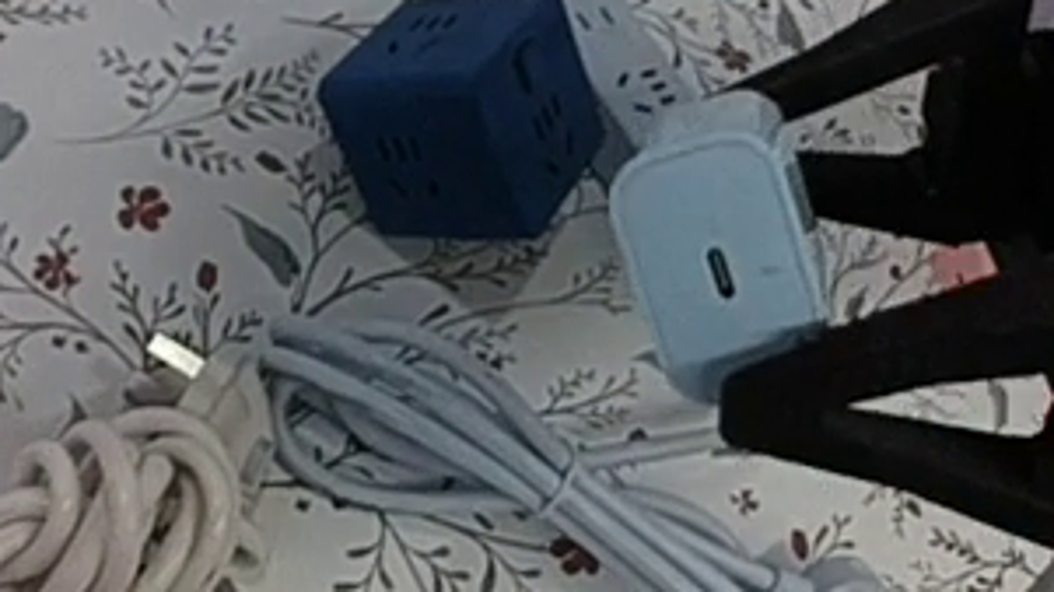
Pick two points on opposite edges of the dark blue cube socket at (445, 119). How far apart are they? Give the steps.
Physical span ≈ 8.5 cm
Edge pixels: (333, 129), (598, 107)
Apparent span = √((598 - 333)² + (129 - 107)²) = 266 px
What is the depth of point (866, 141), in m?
0.55
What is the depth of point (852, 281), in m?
0.48
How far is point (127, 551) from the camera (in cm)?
23.4
